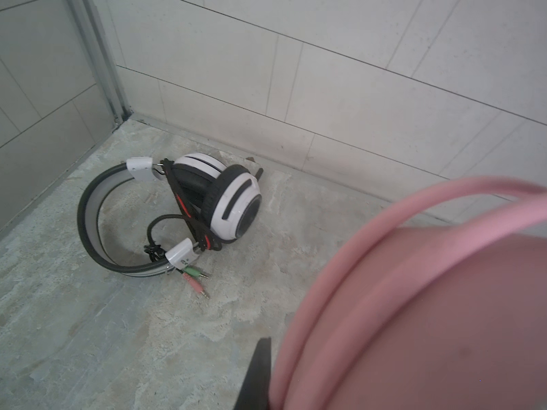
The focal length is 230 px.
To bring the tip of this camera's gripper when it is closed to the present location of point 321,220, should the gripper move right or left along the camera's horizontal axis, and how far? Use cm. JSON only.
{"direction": "right", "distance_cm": 8.7}

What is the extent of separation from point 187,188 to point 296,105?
0.233 m

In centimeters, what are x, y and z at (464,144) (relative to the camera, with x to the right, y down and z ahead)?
(30.9, -9.1, 37.9)

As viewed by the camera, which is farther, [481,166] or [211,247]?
[481,166]

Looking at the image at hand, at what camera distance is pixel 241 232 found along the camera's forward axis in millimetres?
324

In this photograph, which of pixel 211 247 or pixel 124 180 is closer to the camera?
pixel 211 247

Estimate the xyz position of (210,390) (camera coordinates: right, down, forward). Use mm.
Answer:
(-71, 195, 248)

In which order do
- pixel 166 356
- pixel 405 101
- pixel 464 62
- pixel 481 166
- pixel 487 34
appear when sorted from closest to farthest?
pixel 166 356, pixel 487 34, pixel 464 62, pixel 405 101, pixel 481 166

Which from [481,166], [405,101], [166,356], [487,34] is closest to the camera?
[166,356]

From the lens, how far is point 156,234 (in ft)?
1.118

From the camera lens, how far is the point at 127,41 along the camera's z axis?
15.88 inches

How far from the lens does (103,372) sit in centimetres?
24.0

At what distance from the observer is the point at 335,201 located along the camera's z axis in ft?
1.443

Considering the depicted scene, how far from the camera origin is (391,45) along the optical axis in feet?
1.035

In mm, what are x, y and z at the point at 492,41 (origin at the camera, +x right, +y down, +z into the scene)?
(262, -182, 288)

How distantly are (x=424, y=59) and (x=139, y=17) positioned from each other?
16.66 inches

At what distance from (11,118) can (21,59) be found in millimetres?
77

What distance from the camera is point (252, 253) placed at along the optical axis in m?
0.350

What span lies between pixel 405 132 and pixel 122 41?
50.1 cm

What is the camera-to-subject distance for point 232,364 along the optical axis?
10.44 inches

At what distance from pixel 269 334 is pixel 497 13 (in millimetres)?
440

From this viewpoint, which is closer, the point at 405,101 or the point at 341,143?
the point at 405,101

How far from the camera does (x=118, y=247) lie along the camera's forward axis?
0.319 meters

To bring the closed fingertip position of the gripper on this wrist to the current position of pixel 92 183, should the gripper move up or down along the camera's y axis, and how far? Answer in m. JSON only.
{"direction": "up", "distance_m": 0.082}

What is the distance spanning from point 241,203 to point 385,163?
30.0cm

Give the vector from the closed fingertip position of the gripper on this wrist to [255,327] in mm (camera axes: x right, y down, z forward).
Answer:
(-22, 94, 201)

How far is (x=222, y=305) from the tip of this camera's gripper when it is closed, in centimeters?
23.1
